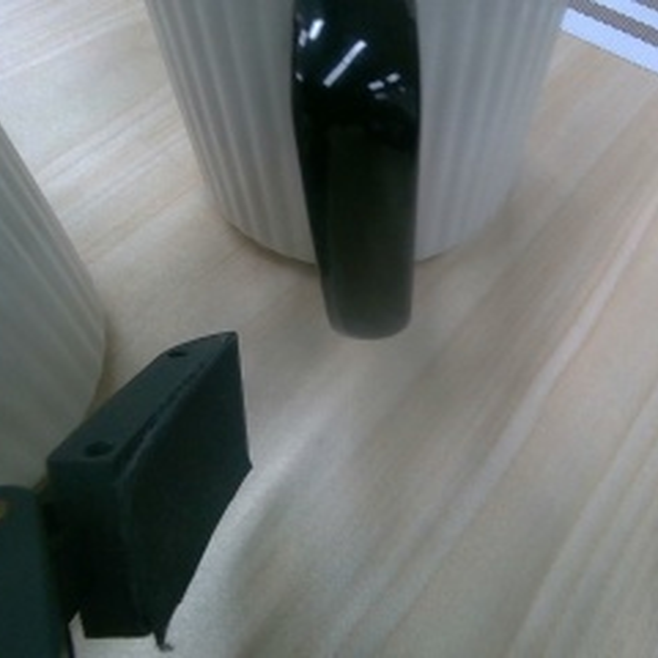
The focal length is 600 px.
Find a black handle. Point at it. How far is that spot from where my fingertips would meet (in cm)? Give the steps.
Where the fingertips would meet: pixel (459, 368), depth ≈ 11.4 cm
Black handle: pixel (355, 47), depth ≈ 6.0 cm
Forward = object depth - fingertip depth = 6.0 - 11.4 = -5.4 cm
Right of the fingertips ≈ -1.5 cm
Down from the fingertips ≈ -3.6 cm
Straight-line distance = √(forward² + right² + down²) = √((-5.4)² + (-1.5)² + (-3.6)²) = 6.7 cm
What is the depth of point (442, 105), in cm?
11.0
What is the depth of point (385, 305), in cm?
8.8
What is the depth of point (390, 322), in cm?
9.3
